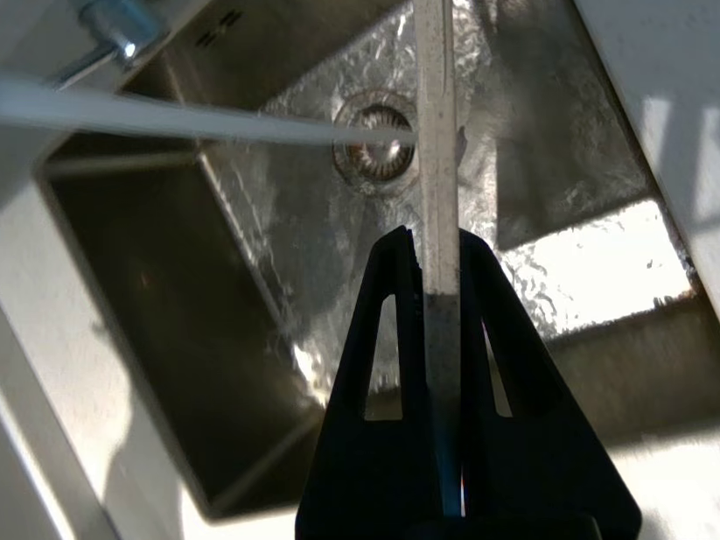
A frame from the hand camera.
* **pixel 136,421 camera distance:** 581 mm
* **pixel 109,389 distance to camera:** 592 mm
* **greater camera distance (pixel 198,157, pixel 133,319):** Pixel 198,157
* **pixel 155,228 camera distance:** 639 mm
